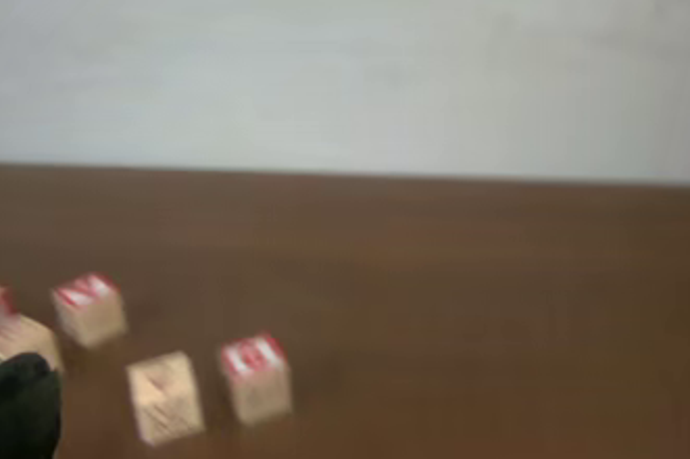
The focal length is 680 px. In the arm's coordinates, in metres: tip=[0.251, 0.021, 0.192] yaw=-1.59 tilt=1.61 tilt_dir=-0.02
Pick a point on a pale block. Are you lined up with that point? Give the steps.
Pale block: at (163, 387)
Going straight down, the gripper lands: below the image
Error right in the image ~ -0.123 m
Error up in the image ~ 0.203 m
Image right, in the arm's axes = (cos(yaw), sin(yaw)) = (cos(-1.59), sin(-1.59)) = (-0.019, -1.000)
Image up, in the arm's axes = (-sin(yaw), cos(yaw)) = (1.000, -0.019)
Move = error right * image right + error up * image up = -0.123 * (-0.019, -1.000) + 0.203 * (1.000, -0.019) = (0.205, 0.119) m
Target = tip + move = (0.251, 0.021) + (0.205, 0.119) = (0.456, 0.140) m
Distance to move = sqrt(0.205**2 + 0.119**2) = 0.237 m
Lined up (within 0.02 m)? 0.237 >= 0.02, so no
